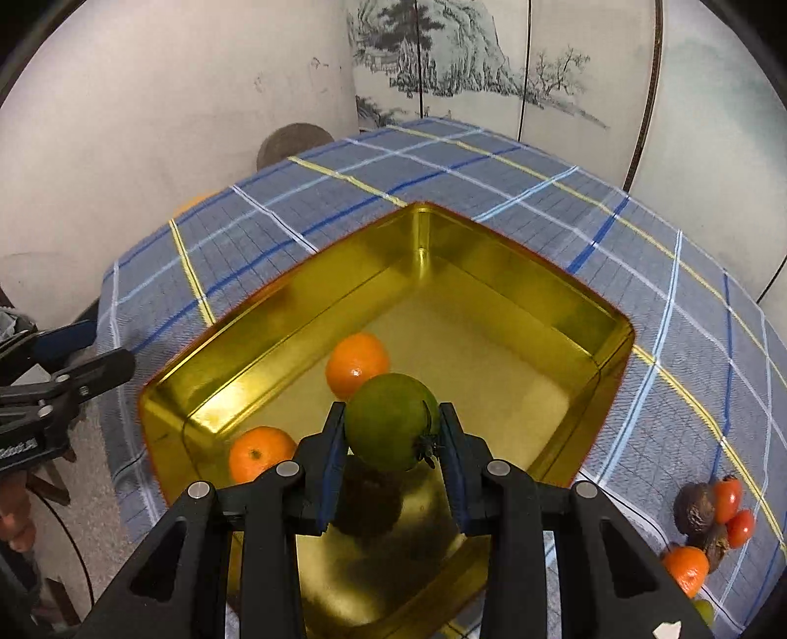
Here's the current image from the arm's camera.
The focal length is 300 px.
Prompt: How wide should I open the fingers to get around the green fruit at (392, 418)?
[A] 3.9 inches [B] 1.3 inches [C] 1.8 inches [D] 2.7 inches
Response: B

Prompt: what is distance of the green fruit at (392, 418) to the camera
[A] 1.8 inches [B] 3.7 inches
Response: B

